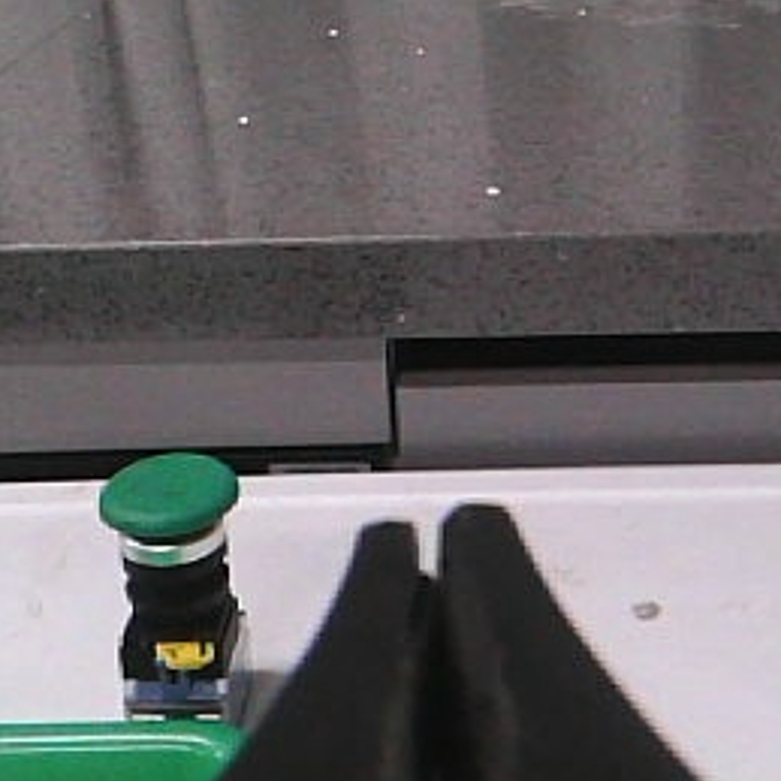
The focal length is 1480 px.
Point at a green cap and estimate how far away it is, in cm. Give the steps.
Position in the image: (170, 496)
Endpoints: (101, 496), (236, 496)
Span in the image = 236 - 101 = 135 px
Actual span ≈ 3.8 cm
Depth = focal length · actual span / span in the image = 1480 · 3.8 / 135 = 41.7 cm
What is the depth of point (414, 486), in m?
0.560
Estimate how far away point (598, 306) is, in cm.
53.5
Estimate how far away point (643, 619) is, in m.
0.476
